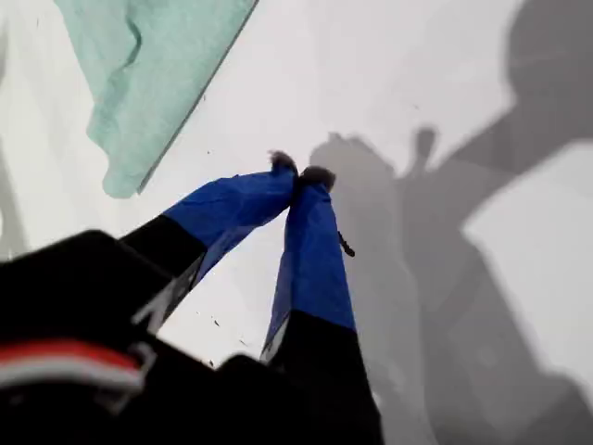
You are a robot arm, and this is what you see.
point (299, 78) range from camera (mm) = 210
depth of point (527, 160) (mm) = 155
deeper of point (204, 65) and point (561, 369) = point (204, 65)
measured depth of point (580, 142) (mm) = 144
